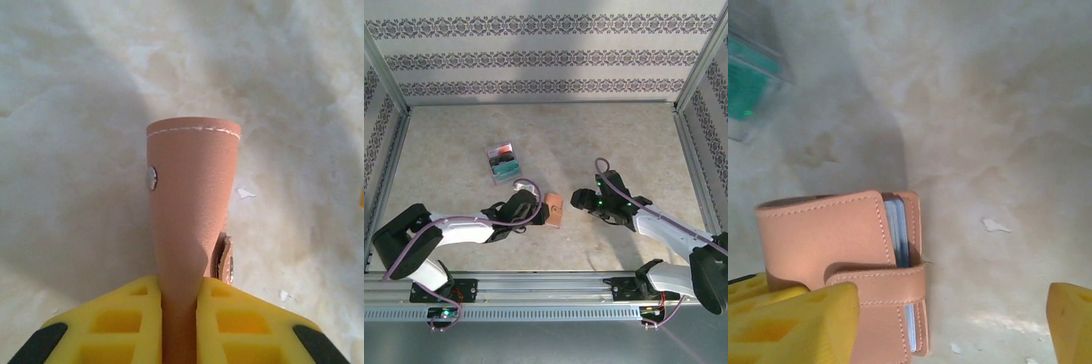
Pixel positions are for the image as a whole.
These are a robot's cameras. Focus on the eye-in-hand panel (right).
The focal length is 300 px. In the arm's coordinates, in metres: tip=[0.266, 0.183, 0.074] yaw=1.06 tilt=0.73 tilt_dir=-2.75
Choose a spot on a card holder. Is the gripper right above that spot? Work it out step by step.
Card holder: pixel (830, 235)
Where the gripper would land: (1029, 253)
Gap right in the picture ≈ -0.081 m
Gap up in the picture ≈ 0.010 m
Picture right, in the arm's axes = (cos(yaw), sin(yaw)) = (cos(1.06), sin(1.06)) = (0.489, 0.872)
Picture up, in the arm's axes = (-sin(yaw), cos(yaw)) = (-0.872, 0.489)
Move = gap right · picture right + gap up · picture up = -0.081 · (0.489, 0.872) + 0.010 · (-0.872, 0.489) = (-0.048, -0.066) m
New position = tip + move = (0.266, 0.183) + (-0.048, -0.066) = (0.218, 0.117) m
Distance to move = √((-0.048)² + (-0.066)²) = 0.082 m
Lined up (within 0.02 m)? 0.082 ≥ 0.02, so no
